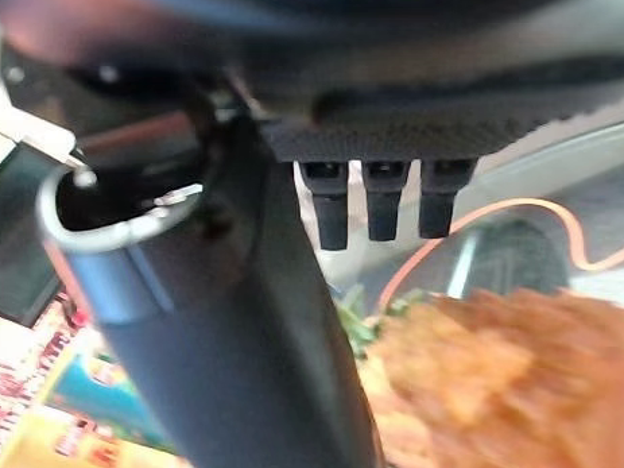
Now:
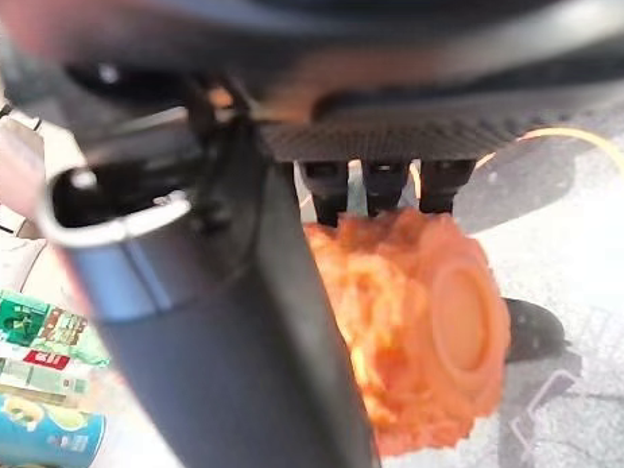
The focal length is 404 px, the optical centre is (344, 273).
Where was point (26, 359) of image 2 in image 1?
hidden
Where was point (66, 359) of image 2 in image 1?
hidden
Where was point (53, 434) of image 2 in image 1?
hidden
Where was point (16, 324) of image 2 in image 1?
hidden
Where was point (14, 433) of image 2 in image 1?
hidden
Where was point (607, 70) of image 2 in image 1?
on the gripper
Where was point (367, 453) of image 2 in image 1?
on the gripper
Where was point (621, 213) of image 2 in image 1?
out of view
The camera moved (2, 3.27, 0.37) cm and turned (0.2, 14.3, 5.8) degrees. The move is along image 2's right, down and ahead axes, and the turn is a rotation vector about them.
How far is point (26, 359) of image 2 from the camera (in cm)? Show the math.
Match in image 1: hidden, so can't triangulate
Depth by eye ≈ 46.0 cm
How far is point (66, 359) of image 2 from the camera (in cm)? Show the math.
Match in image 1: hidden, so can't triangulate
Depth by eye ≈ 48.7 cm
